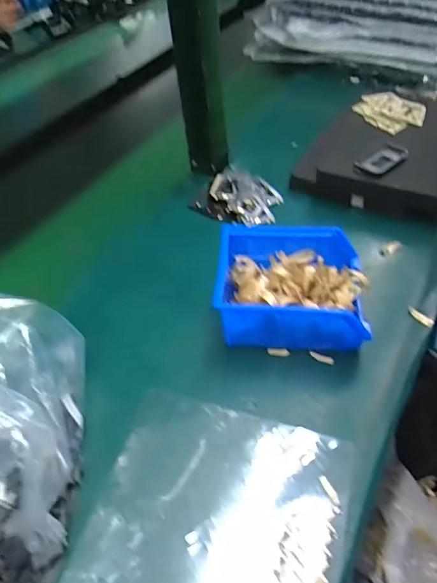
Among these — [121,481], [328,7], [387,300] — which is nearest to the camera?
[121,481]

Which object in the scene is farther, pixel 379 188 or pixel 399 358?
pixel 379 188

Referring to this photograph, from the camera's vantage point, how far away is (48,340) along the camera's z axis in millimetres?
359

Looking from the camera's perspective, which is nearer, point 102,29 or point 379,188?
point 379,188

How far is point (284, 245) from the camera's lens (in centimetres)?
44.3

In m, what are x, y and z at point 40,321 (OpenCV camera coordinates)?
(-0.143, 0.024, 0.352)

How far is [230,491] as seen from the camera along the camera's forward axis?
1.129 ft

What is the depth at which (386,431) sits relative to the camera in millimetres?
349

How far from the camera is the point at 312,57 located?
2.753ft

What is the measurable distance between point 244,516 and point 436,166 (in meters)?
0.495

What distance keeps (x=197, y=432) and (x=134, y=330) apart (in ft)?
0.406

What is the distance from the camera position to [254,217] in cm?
55.7

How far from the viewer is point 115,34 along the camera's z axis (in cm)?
118.8

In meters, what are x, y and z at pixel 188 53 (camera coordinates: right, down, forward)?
(-0.034, -0.273, 0.503)

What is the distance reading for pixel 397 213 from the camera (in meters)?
0.531

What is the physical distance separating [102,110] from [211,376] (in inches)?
25.12

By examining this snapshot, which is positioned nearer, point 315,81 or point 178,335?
point 178,335

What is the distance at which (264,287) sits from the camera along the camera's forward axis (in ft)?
1.341

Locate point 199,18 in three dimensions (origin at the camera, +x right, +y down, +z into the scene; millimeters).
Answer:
(-21, -299, 478)

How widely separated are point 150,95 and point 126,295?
1.864 feet

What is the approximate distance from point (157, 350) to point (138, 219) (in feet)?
0.703

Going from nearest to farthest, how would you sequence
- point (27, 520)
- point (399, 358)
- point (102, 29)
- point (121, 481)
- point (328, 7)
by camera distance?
point (27, 520) < point (121, 481) < point (399, 358) < point (328, 7) < point (102, 29)

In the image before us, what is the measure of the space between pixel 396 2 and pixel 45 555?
0.868 meters
